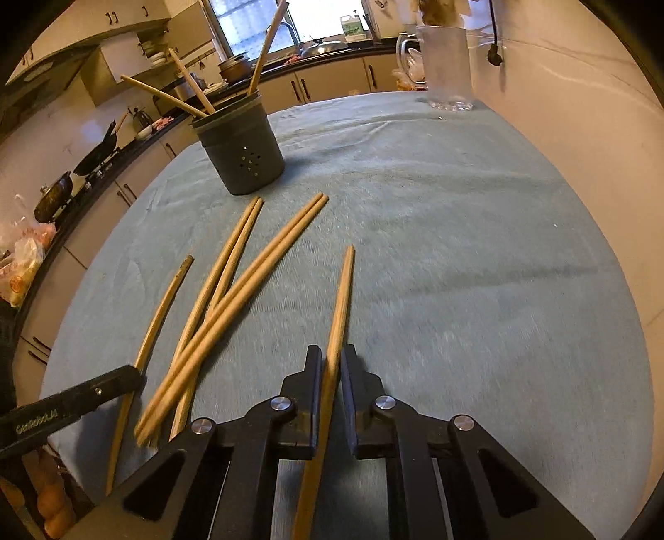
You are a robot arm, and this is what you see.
Length of the straight line joining the surface at (x=303, y=413) and the surface at (x=362, y=141)? Report lengths in cm. Digits only. Answer: 29.2
Which is closer to the camera if you compare the surface at (x=304, y=417) and the surface at (x=501, y=303)? Answer: surface at (x=304, y=417)
Determine whether the surface at (x=283, y=237) is positioned at a distance of less than 8 centimeters from the camera. Reply YES or NO. Answer: NO.
Check whether the distance from the camera to the surface at (x=377, y=467) is below 15 centimeters. Reply YES or NO. Answer: YES.
If I drew a straight line from the surface at (x=377, y=467) to the surface at (x=283, y=237), how long would it be? Report lengths in cm. Digits only. Answer: 16.3
how about the surface at (x=362, y=141), is it farther than 40 centimeters from the camera
Reply YES or NO. Answer: NO.
I'd like the distance from the camera to the surface at (x=303, y=413). Report lengths in cm. Digits only. Answer: 7.8
Tell me the distance from the viewpoint to the surface at (x=285, y=352). Report lengths in cm. Digits only. Answer: 13.9
